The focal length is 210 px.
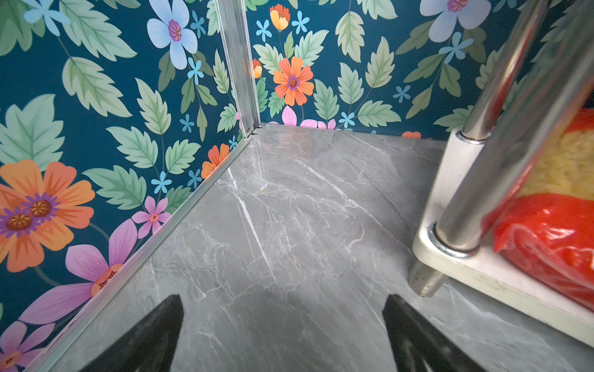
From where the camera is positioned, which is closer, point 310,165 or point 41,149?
point 41,149

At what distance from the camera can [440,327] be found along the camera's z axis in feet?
0.542

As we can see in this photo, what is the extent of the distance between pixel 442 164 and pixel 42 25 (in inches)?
15.62

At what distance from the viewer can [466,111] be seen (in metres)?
0.353

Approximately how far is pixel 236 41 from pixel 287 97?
0.451 ft

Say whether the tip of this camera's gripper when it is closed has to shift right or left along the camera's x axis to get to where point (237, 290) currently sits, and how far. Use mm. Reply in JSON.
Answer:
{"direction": "left", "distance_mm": 45}

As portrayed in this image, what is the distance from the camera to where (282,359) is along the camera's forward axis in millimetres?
159

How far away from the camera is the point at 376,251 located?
0.217 m

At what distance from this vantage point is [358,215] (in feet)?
0.831

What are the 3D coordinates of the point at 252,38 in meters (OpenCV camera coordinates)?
(-0.065, -0.276, 0.408)

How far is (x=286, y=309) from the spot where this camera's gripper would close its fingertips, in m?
0.103

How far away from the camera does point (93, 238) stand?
0.821 ft

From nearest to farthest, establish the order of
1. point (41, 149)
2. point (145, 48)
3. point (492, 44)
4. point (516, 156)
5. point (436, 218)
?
point (516, 156)
point (436, 218)
point (41, 149)
point (145, 48)
point (492, 44)

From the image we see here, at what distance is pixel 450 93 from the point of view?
0.347 metres

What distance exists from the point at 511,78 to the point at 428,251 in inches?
7.28

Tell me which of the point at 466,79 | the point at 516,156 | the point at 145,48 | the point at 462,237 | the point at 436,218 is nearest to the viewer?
the point at 516,156

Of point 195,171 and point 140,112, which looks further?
point 195,171

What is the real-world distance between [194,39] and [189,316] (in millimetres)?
393

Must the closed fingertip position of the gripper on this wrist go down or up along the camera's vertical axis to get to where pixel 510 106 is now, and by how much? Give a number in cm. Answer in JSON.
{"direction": "up", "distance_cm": 8.7}

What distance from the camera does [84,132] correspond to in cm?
22.7

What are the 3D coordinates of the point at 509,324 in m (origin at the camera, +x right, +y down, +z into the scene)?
(0.178, 0.100, 0.164)

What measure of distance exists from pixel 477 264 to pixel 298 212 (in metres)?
0.172

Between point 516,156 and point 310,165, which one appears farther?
point 310,165

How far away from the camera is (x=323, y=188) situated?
29.6cm

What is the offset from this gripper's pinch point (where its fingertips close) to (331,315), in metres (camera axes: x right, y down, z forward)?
(0.040, 0.051, 0.084)

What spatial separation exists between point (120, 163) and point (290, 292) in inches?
10.20

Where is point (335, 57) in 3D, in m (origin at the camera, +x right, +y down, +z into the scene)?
(0.091, -0.222, 0.375)
